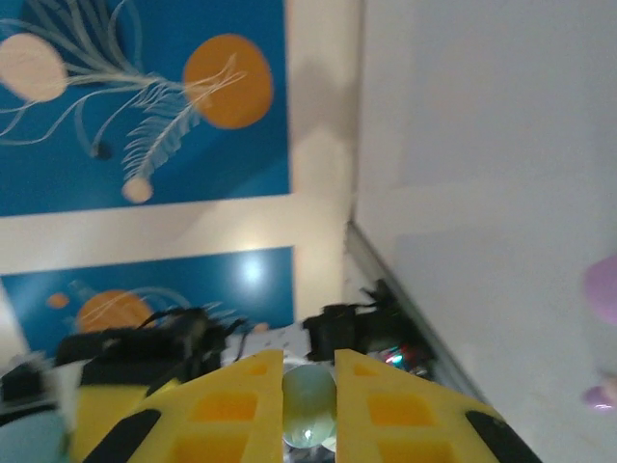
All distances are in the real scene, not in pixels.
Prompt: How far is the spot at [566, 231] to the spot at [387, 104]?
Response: 37.2 centimeters

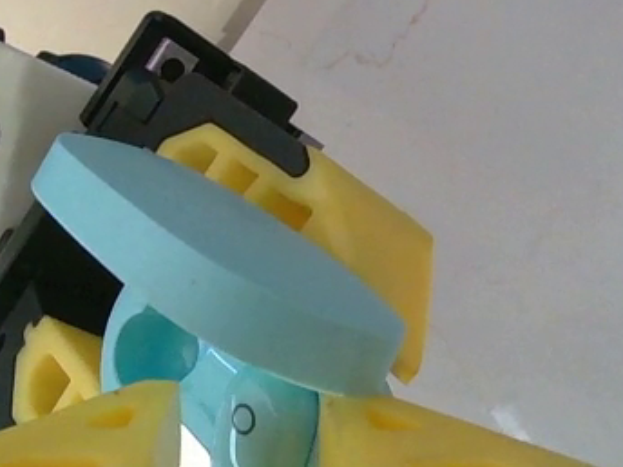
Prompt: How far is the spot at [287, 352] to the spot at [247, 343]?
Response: 0.5 centimeters

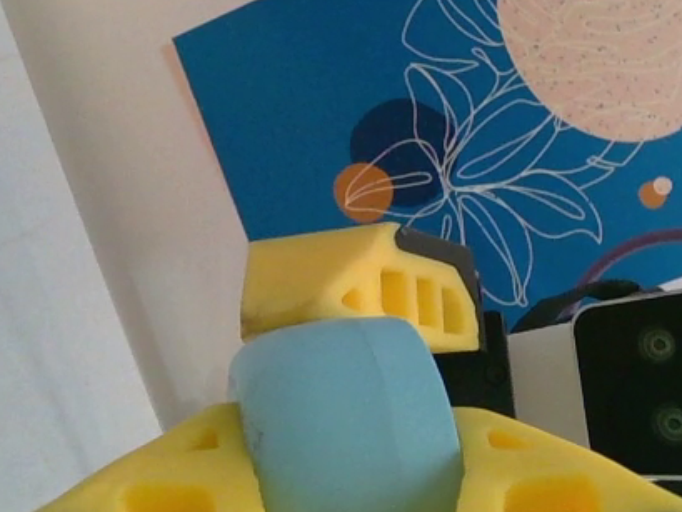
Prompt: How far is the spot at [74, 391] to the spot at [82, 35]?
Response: 38.8 centimeters

